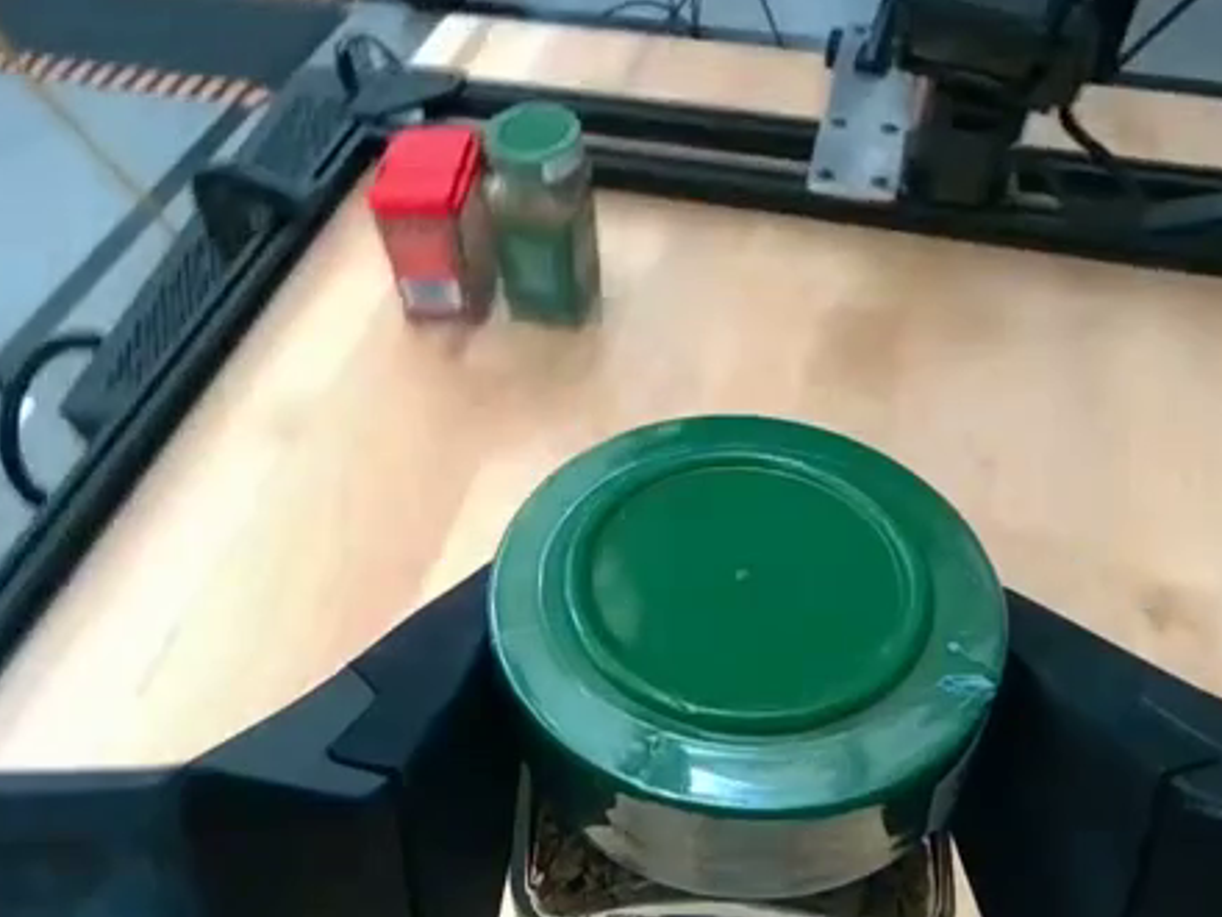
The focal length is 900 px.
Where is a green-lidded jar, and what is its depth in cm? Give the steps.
Location: (751, 609)
Endpoints: (498, 657), (1003, 657)
Span in pixels = 1003 - 498 = 505 px
Actual span ≈ 4.3 cm
Distance = focal length × actual span / span in pixels = 900 × 4.3 / 505 = 7.7 cm
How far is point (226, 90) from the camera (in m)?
2.152
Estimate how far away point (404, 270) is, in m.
0.456
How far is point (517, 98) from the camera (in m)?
0.595
